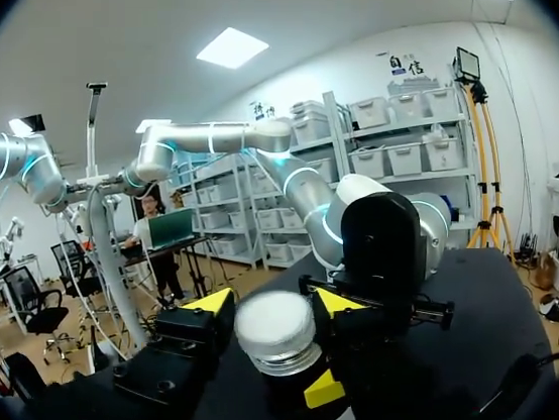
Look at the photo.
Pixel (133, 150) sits 429 cm from the camera.
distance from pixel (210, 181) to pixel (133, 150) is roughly 299 cm
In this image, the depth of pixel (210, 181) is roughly 318 cm.
